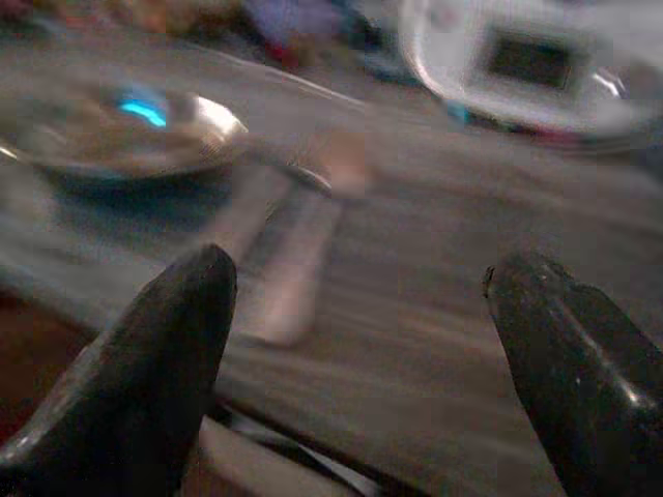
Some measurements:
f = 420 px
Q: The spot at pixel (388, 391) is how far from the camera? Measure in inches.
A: 6.1 inches
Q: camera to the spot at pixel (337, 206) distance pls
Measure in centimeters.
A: 23.9 centimeters
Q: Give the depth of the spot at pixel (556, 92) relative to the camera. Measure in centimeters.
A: 38.5 centimeters
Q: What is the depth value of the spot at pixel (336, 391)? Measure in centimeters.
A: 15.5 centimeters
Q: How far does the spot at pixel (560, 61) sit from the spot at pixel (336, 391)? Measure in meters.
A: 0.420 meters
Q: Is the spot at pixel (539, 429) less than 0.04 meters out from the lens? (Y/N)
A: N
